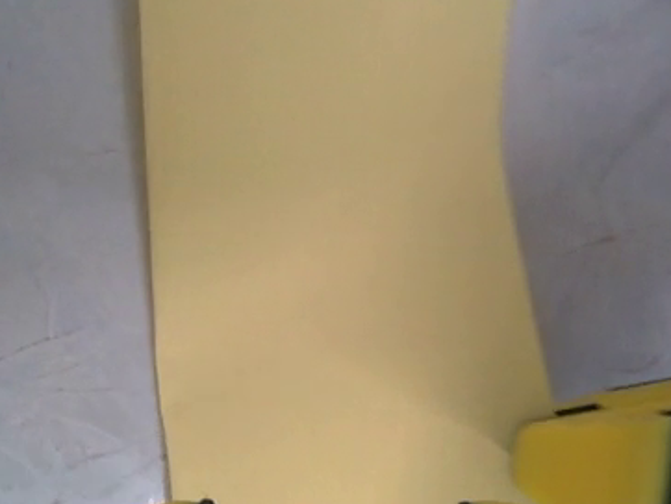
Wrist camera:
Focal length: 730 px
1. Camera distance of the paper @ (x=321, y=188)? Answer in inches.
about 6.5 inches
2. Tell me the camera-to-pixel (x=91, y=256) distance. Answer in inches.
about 5.4 inches
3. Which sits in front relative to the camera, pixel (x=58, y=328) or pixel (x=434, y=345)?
pixel (x=58, y=328)
